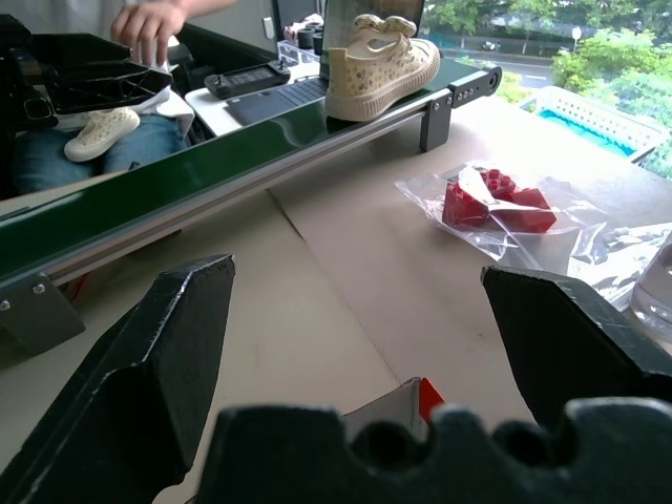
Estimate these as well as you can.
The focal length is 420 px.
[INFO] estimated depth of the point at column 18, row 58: 28.1cm
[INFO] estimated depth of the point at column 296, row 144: 42.3cm
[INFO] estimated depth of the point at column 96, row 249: 31.0cm
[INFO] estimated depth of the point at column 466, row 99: 52.6cm
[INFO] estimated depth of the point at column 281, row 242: 37.7cm
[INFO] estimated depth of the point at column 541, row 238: 35.0cm
